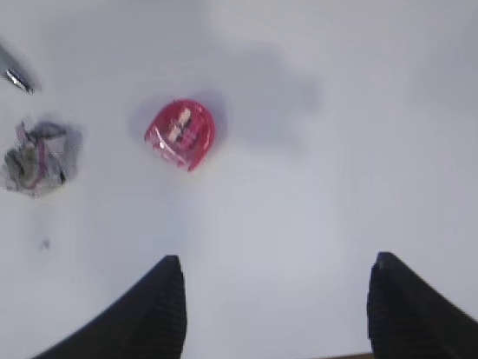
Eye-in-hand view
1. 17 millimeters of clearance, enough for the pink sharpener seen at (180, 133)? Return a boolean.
False
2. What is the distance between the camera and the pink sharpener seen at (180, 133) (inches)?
10.3 inches.
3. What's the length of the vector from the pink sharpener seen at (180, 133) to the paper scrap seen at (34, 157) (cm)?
8.5 centimeters.
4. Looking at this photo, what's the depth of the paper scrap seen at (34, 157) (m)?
0.252 meters.
